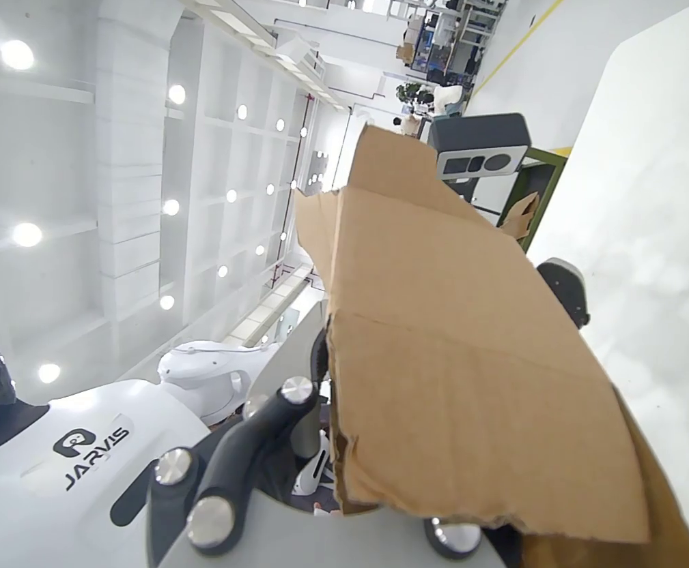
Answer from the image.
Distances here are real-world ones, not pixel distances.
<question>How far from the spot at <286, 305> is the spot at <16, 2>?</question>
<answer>554.5cm</answer>
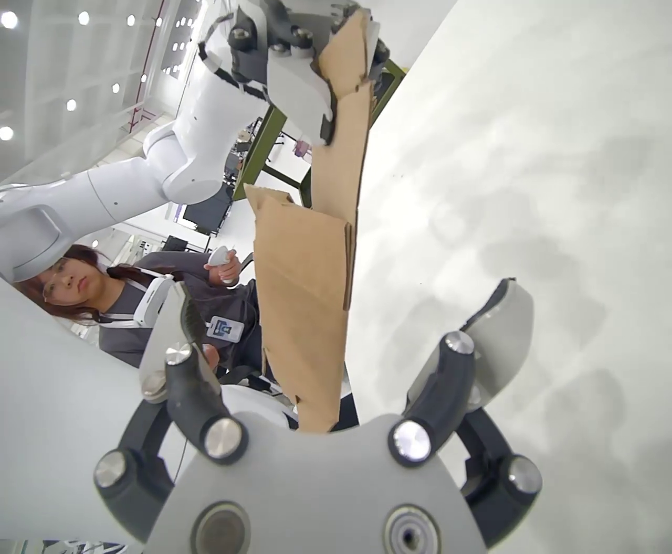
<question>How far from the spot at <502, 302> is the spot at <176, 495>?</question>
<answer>9.9cm</answer>
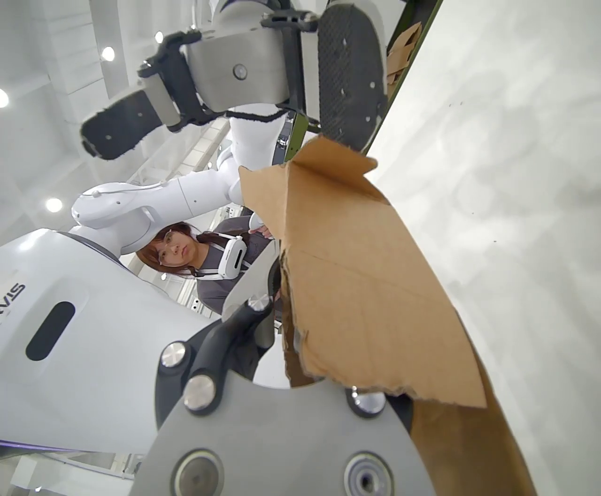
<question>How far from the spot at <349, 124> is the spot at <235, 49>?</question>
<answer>8.0cm</answer>
